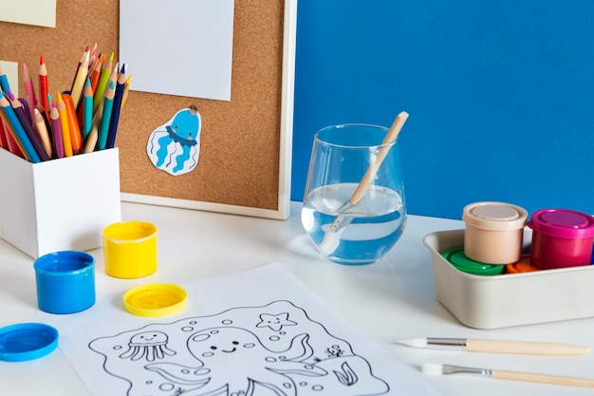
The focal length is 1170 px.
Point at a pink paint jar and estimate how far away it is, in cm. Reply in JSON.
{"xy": [493, 232], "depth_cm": 90.1}
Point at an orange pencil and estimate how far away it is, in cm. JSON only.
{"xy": [64, 125], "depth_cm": 96.2}
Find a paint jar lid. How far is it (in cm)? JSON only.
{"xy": [155, 299], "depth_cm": 91.9}
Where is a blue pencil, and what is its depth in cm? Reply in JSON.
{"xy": [116, 107], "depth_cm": 97.6}
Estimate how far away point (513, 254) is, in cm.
90.7
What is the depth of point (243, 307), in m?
0.91
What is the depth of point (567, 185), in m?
1.07
